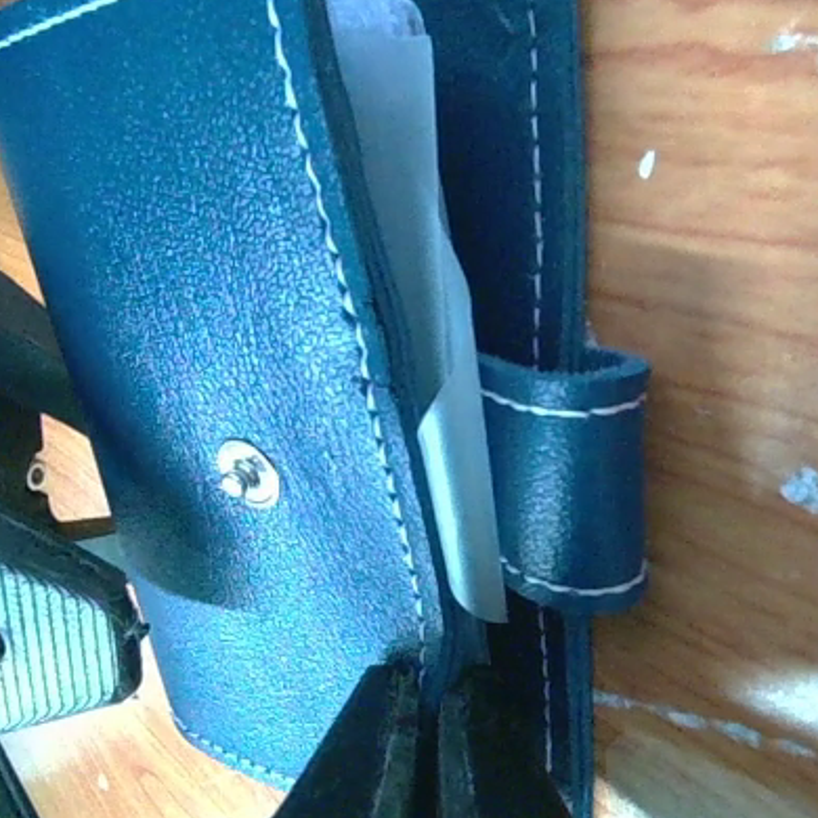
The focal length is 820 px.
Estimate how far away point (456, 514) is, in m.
0.078
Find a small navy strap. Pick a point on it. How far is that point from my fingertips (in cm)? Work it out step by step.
Where the fingertips would meet: at (437, 697), depth ≈ 9.6 cm
Small navy strap: at (563, 431), depth ≈ 7.2 cm
Forward = object depth − fingertip depth = 7.2 − 9.6 = -2.4 cm
Right of the fingertips ≈ 1.1 cm
Down from the fingertips ≈ -3.1 cm
Straight-line distance = √(forward² + right² + down²) = √((-2.4)² + 1.1² + (-3.1)²) = 4.1 cm
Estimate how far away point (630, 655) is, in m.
0.085
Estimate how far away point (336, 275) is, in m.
0.073
